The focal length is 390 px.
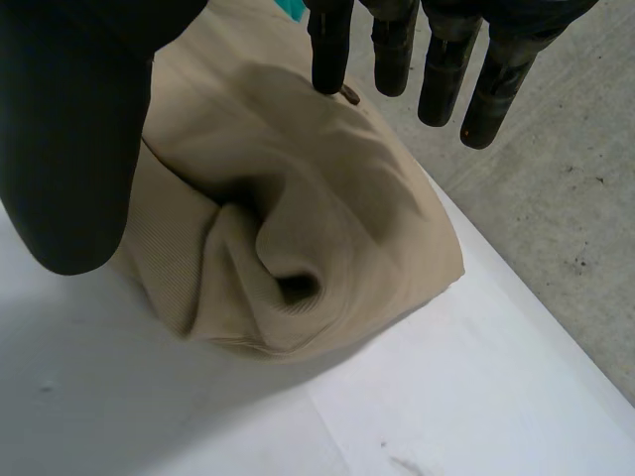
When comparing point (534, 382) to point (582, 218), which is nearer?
point (534, 382)

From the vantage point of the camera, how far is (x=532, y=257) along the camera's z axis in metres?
0.581

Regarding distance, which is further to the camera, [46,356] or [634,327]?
[634,327]

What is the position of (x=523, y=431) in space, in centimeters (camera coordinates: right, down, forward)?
(12.7, 11.9, 23.4)

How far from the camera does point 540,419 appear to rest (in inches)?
10.37

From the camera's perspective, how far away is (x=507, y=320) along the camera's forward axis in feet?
1.229

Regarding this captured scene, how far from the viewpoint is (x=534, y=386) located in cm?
30.0

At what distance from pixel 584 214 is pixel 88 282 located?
61.9cm

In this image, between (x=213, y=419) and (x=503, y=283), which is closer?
(x=213, y=419)

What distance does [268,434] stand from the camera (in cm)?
12.1

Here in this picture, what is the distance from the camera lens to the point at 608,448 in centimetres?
31.6

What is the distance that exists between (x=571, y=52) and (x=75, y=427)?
27.51 inches

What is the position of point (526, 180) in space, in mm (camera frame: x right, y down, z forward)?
(321, -81, 587)

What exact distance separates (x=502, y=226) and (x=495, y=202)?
1.53 inches

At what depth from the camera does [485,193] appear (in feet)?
2.037

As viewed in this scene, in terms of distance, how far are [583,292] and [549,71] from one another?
32.3cm

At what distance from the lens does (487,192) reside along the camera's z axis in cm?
61.9
